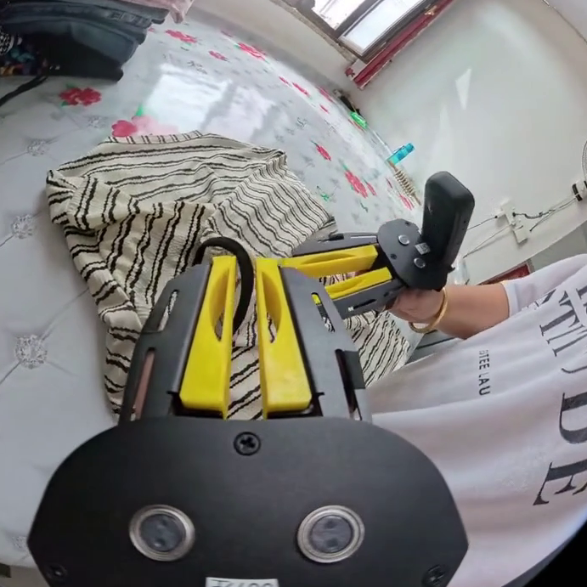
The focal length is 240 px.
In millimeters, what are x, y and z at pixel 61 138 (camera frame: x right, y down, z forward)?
(-367, -238, 205)

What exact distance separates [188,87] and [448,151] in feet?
6.810

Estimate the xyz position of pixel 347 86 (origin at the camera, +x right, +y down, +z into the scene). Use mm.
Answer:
(631, -2003, 1787)

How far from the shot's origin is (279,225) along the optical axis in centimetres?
43.9

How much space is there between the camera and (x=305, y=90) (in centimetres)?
114.2

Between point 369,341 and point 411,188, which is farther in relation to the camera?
point 411,188

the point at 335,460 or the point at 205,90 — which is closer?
the point at 335,460

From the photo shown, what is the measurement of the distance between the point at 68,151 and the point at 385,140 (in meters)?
2.382

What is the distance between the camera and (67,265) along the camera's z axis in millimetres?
194

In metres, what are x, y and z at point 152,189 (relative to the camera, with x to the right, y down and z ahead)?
(-0.213, -0.155, 0.298)

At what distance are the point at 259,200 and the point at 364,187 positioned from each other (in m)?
0.713

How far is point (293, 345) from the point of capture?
0.082 meters

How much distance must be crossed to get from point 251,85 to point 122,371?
3.394 feet

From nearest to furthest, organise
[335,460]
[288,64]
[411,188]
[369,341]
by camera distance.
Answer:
1. [335,460]
2. [369,341]
3. [288,64]
4. [411,188]

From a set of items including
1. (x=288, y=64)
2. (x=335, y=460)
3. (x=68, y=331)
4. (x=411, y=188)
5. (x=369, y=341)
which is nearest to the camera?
(x=335, y=460)

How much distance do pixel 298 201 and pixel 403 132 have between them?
199.7cm

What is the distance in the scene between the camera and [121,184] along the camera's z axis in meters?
0.265

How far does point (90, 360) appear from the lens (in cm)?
19.2

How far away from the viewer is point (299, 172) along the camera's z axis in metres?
0.622

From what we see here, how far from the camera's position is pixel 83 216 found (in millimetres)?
191

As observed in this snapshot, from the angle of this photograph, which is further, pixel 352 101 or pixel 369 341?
pixel 352 101

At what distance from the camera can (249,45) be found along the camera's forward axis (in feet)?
3.221

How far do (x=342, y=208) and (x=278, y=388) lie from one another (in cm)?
72.4
